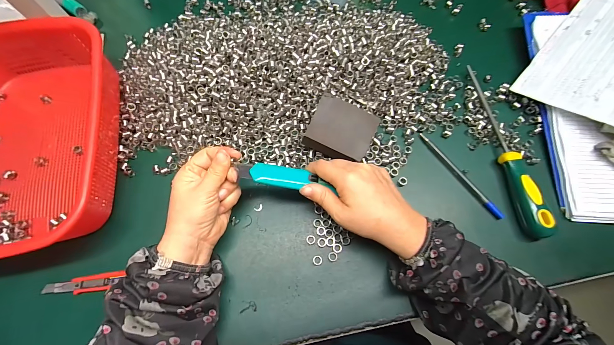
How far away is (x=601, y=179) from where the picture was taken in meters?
0.389

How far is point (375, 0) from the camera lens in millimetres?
464

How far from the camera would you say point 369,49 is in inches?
14.60

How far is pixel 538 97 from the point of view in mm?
369

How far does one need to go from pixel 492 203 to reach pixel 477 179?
35 mm

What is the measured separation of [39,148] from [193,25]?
28.0cm

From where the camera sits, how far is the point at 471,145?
365mm

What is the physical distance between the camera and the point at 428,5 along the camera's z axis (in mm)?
464

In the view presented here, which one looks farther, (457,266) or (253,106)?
(253,106)

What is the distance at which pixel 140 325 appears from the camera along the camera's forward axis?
9.11 inches

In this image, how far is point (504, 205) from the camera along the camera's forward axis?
0.335 m

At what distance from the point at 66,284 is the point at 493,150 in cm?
55.5

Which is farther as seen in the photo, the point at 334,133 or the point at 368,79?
the point at 368,79

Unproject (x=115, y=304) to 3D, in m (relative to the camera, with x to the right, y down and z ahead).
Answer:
(-0.169, 0.117, 0.234)

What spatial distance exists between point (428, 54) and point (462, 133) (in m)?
0.134

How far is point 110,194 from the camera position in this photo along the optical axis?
0.328 metres

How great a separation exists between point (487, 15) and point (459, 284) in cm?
45.8

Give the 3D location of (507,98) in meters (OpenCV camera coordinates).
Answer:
(0.294, -0.108, 0.389)

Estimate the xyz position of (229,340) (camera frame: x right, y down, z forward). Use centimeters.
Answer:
(-8.4, 18.0, 28.5)

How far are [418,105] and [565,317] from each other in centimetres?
27.7

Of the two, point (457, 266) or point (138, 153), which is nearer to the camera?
point (457, 266)
